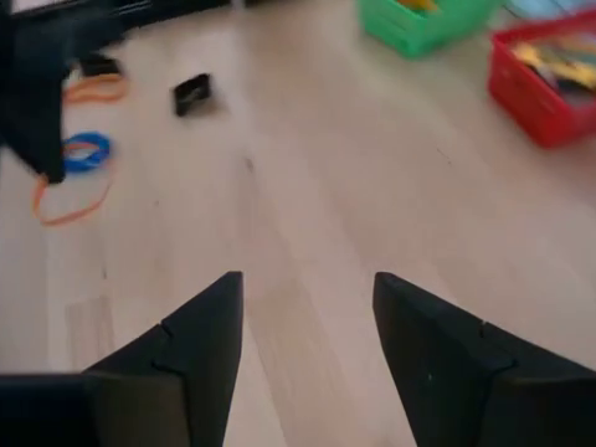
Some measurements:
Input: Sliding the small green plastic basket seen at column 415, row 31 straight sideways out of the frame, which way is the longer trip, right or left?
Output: left
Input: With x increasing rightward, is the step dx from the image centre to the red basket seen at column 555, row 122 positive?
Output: yes
